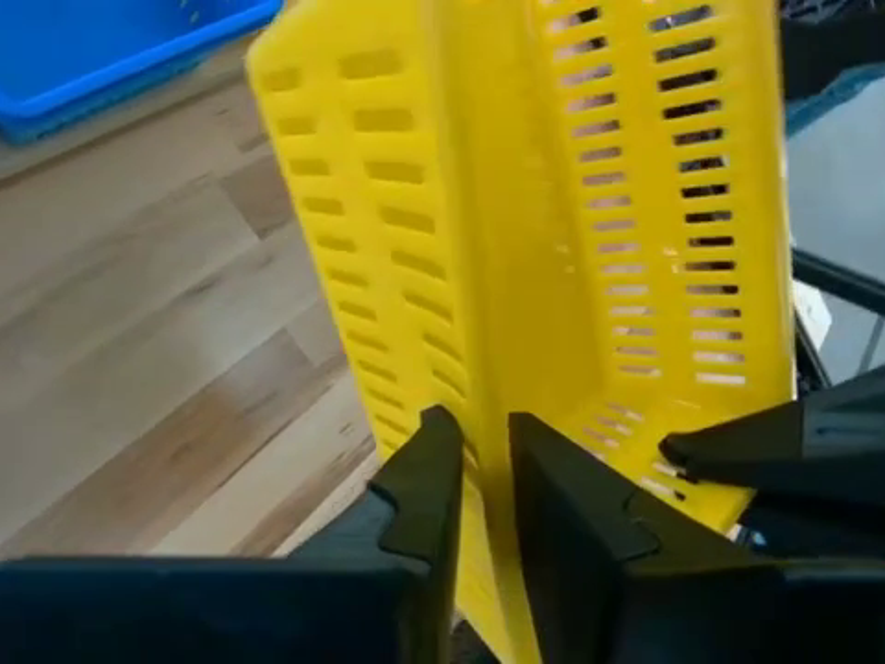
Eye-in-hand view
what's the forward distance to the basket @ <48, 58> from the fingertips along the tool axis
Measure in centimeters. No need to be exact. 20 centimeters
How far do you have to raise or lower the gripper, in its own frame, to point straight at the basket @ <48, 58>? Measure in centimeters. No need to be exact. up: 8 centimeters
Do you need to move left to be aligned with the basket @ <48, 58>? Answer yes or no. yes
